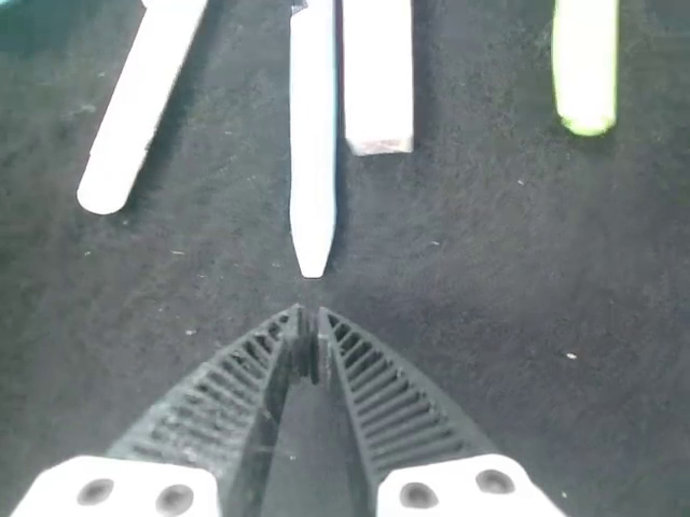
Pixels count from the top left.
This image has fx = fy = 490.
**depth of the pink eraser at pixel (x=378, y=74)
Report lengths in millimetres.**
143 mm

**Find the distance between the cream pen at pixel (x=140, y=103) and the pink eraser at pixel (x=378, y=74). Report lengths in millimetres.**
72 mm

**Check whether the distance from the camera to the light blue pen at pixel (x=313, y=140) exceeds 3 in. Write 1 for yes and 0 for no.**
1

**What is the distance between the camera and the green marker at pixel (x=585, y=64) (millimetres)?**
138 mm

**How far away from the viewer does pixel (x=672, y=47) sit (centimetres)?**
14.4 cm

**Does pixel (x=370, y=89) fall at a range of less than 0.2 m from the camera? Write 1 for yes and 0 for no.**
1

